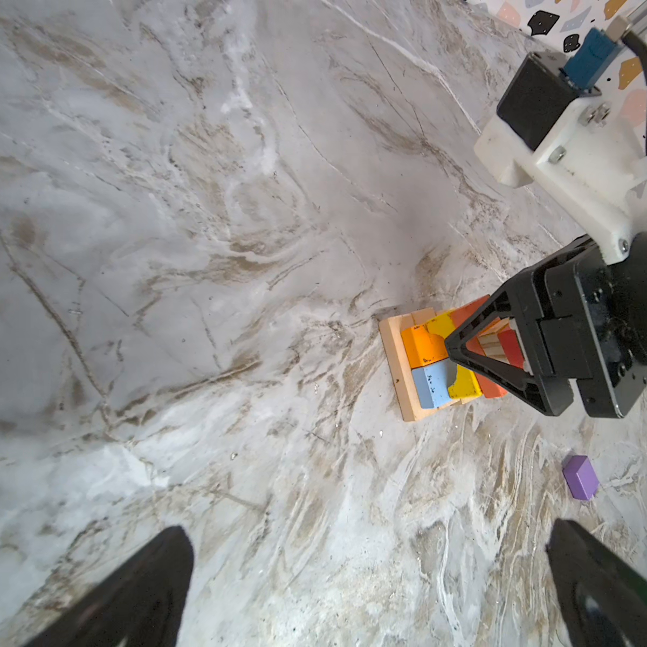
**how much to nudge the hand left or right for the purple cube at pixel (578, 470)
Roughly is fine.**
206 millimetres to the right

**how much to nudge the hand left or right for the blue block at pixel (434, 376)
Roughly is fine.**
46 millimetres to the right

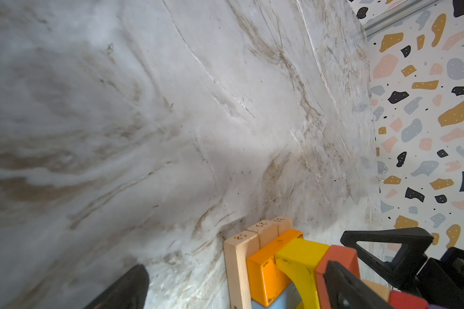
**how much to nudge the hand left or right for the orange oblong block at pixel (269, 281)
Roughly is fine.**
22 millimetres to the right

